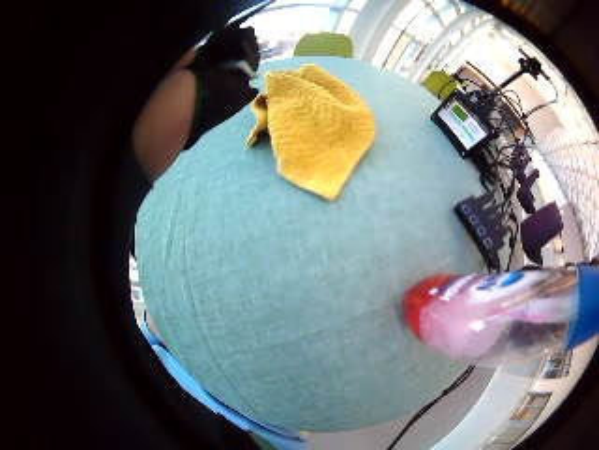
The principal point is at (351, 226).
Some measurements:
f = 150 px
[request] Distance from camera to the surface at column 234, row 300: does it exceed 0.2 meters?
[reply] No
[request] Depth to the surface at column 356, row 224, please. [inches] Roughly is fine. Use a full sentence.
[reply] The camera is separated from the surface at column 356, row 224 by 6 inches.
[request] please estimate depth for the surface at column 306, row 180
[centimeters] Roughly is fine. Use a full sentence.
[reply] Seen from the camera, the surface at column 306, row 180 lies at a depth of 14 centimeters.
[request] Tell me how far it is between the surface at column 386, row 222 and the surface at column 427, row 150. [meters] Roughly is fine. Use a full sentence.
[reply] Going straight from the surface at column 386, row 222 to the surface at column 427, row 150 covers 0.15 meters.
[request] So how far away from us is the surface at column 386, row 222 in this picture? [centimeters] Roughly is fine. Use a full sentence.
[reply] Measured from the camera, the surface at column 386, row 222 is 16 centimeters away.
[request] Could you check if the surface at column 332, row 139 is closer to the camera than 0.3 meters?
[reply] Yes
